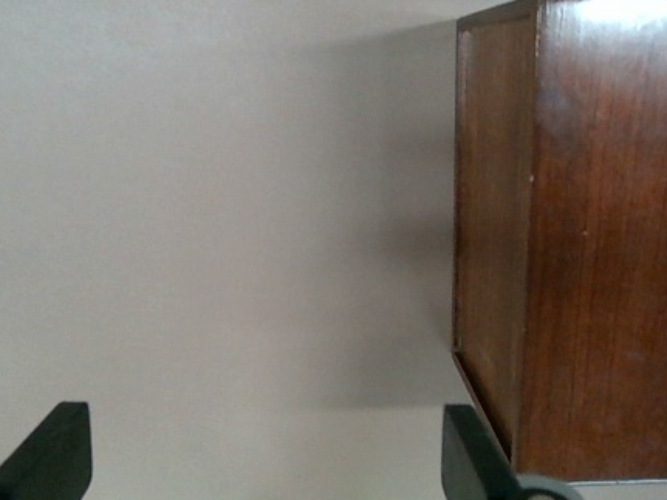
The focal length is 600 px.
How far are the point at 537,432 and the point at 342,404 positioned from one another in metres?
0.272

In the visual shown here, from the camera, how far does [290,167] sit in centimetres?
59.8

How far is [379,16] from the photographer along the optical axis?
55.8 cm

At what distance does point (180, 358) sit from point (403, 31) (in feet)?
1.351

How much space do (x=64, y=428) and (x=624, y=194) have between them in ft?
1.210

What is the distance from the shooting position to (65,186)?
0.597 metres

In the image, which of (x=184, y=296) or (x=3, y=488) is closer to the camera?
(x=3, y=488)

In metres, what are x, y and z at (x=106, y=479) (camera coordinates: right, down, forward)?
(-0.264, 0.265, 0.697)

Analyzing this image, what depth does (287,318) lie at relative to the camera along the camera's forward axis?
2.116ft

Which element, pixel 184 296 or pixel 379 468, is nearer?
pixel 184 296

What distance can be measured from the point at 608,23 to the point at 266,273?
0.391m

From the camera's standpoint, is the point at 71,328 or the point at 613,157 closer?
the point at 613,157

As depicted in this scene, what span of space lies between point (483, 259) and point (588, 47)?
205mm

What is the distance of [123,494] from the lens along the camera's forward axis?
0.704 meters

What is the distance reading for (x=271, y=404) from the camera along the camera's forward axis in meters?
0.675

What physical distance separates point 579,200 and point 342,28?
0.939ft

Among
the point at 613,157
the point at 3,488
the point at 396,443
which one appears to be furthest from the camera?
the point at 396,443

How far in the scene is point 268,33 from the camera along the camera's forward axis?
1.835 ft

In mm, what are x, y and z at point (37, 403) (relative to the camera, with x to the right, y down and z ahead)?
(-332, 172, 667)

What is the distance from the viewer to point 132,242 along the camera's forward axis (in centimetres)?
61.6

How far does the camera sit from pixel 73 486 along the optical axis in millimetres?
141

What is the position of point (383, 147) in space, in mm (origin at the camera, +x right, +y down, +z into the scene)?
(49, -102, 595)

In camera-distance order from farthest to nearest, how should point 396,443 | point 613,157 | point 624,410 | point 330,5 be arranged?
point 396,443, point 330,5, point 624,410, point 613,157
